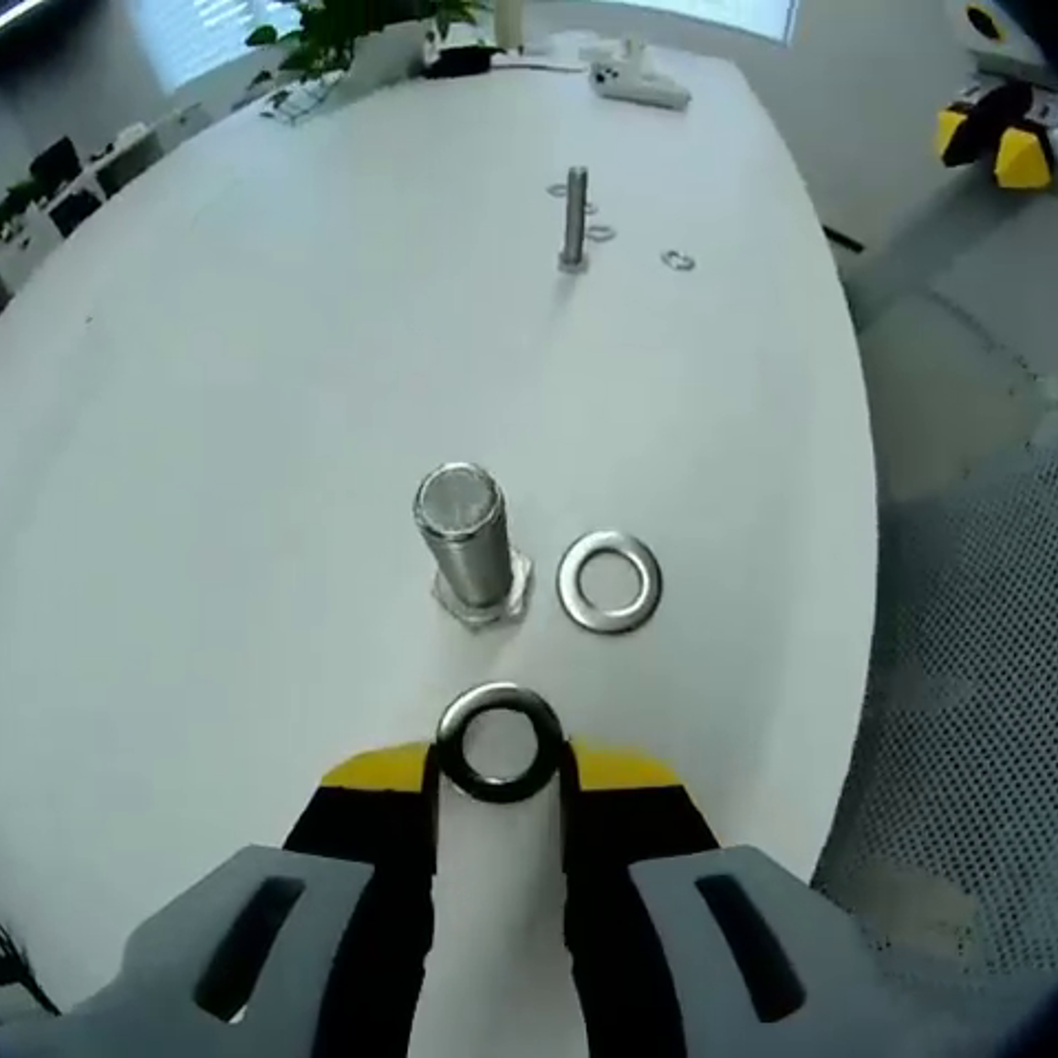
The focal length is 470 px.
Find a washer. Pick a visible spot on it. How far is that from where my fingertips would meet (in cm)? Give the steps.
Where the fingertips would meet: at (482, 716), depth ~ 12.4 cm
Washer: at (607, 541), depth ~ 16.8 cm
Forward = object depth - fingertip depth = 16.8 - 12.4 = 4.4 cm
Right of the fingertips ~ 4.5 cm
Down from the fingertips ~ -4.9 cm
Straight-line distance = sqrt(forward**2 + right**2 + down**2) = sqrt(4.4**2 + 4.5**2 + (-4.9)**2) = 8.0 cm
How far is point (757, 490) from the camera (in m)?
0.172
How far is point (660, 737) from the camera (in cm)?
14.1
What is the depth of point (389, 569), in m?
0.170
